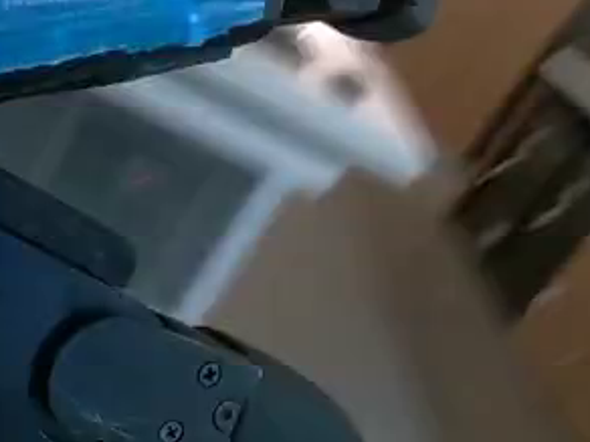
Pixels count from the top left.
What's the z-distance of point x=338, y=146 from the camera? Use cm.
~127.2 centimeters

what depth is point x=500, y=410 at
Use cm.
~242.0 centimeters

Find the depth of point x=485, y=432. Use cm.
~224.9 centimeters

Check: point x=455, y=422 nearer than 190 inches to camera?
yes

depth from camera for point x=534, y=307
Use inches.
~110.2 inches

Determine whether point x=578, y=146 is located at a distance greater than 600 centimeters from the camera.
no

